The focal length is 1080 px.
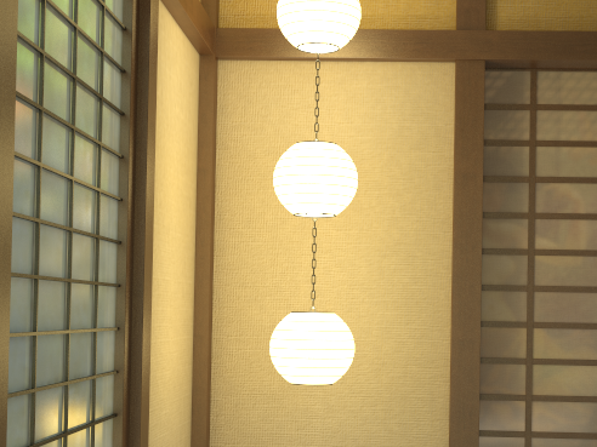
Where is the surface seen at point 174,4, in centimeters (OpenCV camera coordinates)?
(-50, -88, 441)

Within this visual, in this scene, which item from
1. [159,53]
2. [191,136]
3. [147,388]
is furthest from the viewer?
[191,136]

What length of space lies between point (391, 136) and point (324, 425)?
1446mm

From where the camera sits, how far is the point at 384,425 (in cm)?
515

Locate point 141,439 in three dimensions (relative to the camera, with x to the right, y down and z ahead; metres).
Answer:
(-0.56, 0.77, 3.84)

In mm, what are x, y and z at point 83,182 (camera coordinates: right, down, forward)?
(-651, -123, 3301)

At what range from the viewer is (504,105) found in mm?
5352

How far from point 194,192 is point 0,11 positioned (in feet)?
9.04

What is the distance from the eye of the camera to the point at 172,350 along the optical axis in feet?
15.3

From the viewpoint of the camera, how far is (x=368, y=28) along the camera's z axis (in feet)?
17.4

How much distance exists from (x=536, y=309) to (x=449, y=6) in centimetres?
154

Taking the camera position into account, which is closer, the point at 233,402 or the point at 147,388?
the point at 147,388

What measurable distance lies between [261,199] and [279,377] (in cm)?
87

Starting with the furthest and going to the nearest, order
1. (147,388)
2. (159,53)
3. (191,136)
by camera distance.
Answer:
(191,136) > (159,53) > (147,388)

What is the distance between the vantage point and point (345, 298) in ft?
17.1

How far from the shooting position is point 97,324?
3513 mm

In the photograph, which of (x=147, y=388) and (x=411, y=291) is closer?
(x=147, y=388)

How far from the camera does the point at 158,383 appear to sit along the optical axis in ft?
14.3

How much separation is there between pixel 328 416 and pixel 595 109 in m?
2.01

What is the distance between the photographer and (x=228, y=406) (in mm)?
5210

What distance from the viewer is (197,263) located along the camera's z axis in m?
5.18

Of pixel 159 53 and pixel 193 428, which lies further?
pixel 193 428

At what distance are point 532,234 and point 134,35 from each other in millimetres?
2351
